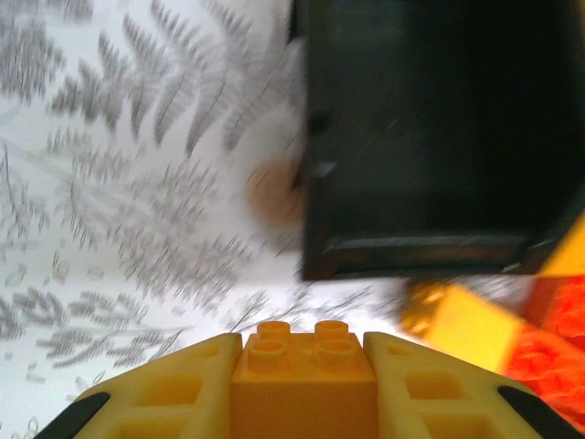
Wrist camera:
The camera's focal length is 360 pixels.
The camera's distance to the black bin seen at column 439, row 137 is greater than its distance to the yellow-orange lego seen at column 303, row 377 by 0.136 meters.
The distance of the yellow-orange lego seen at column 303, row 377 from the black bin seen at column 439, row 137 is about 0.179 meters.
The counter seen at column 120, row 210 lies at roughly 0.191 meters from the camera.
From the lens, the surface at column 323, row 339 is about 0.091 meters away.
